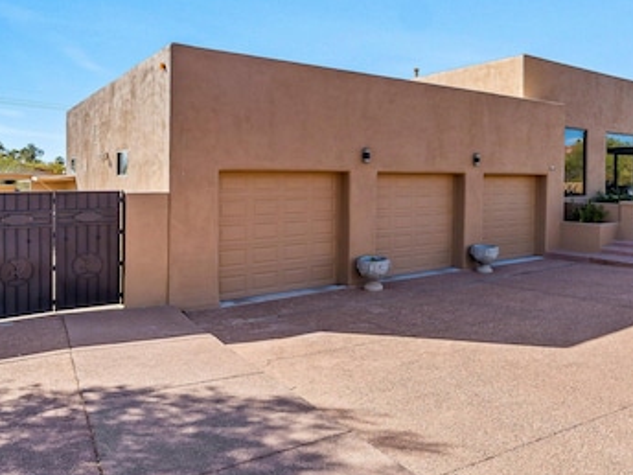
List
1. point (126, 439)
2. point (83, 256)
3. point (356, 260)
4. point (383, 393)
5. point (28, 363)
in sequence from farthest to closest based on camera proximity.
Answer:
point (356, 260) > point (83, 256) > point (28, 363) > point (383, 393) > point (126, 439)

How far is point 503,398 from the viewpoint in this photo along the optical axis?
16.4 ft

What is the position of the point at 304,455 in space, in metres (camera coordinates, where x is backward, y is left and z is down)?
(-4.11, 0.04, 1.52)

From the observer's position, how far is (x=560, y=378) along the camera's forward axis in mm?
5423

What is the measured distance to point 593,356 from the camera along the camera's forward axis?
6.06 m

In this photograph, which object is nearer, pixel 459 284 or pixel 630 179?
pixel 459 284

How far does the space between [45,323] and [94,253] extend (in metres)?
1.10

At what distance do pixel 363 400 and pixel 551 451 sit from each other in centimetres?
180

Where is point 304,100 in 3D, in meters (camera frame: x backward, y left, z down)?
(-9.52, 0.18, -2.45)

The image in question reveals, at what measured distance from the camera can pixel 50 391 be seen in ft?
18.3

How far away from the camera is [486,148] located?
39.5ft

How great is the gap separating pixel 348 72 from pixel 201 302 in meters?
4.76

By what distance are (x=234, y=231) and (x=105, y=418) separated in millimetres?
4873

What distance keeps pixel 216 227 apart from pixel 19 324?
273 centimetres

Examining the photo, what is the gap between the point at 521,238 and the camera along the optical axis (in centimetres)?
1353

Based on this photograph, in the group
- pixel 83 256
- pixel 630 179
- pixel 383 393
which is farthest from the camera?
pixel 630 179

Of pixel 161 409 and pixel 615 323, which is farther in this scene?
pixel 615 323

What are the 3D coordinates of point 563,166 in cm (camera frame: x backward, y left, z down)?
(-1421, -705, -200)

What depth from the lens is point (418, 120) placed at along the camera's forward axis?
10883 millimetres

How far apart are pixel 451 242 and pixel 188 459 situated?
9.07 metres

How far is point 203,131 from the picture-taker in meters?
8.77

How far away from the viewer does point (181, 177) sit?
8702mm

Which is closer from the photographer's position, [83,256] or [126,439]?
[126,439]
